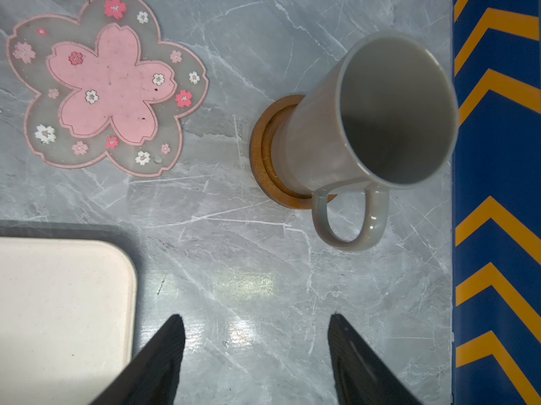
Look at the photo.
required lateral move for the tall grey cup @ column 378, row 115:
right
the dark-brown wooden coaster @ column 265, row 150 left/right of gripper:
right
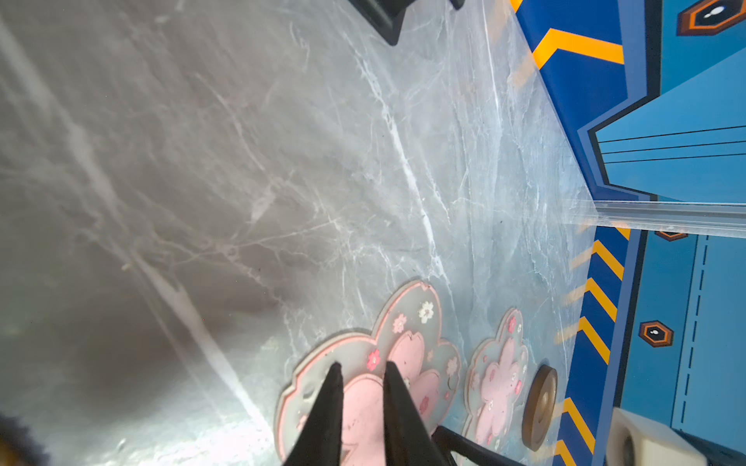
required lateral move for the dark-brown wooden coaster @ column 540, row 407:
right
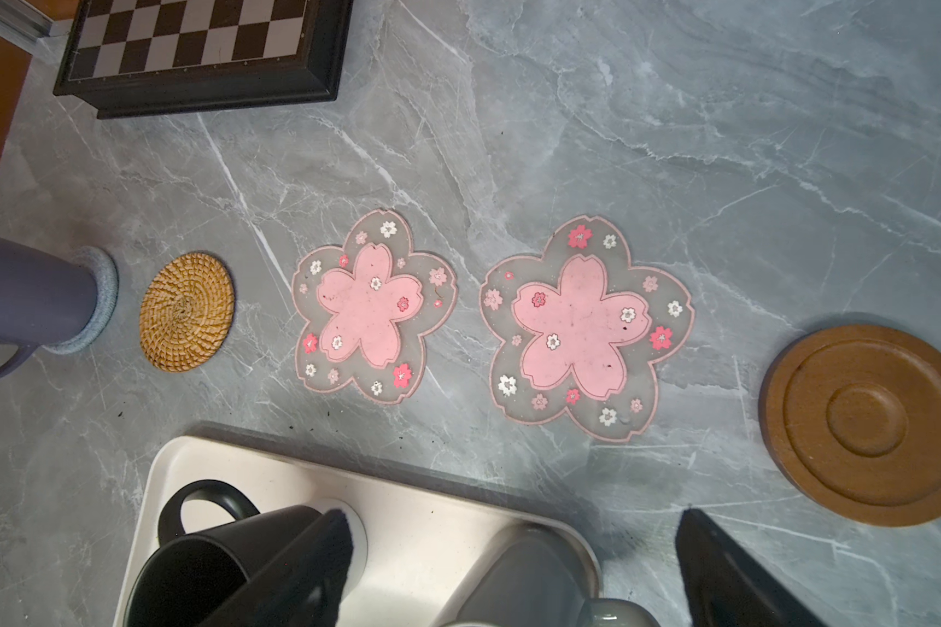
required lateral move for the dark-brown coaster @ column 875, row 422:
right
